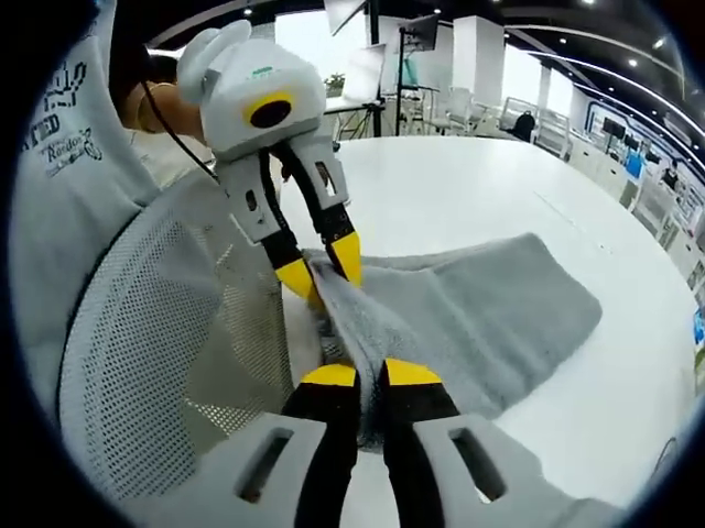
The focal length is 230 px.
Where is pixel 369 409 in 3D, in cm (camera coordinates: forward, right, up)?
(8.9, 0.2, -7.0)

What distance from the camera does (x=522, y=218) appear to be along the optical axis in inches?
14.36

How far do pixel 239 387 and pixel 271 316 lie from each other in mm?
91

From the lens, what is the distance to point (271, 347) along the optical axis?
0.21 metres

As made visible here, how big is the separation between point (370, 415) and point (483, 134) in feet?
12.56

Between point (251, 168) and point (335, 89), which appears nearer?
point (251, 168)

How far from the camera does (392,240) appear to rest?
32.6cm

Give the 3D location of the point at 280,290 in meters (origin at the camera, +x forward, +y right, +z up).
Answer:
(0.265, -0.101, -0.042)

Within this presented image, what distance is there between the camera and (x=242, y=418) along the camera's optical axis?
0.456ft

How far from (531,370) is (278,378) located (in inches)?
9.52

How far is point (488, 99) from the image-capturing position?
10.566 ft

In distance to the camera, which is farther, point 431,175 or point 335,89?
point 335,89

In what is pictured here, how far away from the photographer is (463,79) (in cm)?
314.8

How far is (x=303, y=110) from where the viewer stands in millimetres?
111

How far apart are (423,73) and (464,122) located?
209.1cm

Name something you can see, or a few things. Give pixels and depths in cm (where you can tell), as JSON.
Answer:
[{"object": "mesh chair", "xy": [154, 363]}, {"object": "towel", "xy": [486, 315], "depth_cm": 21.3}]

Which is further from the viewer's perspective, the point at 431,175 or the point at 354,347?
the point at 431,175

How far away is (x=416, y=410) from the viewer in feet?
0.22
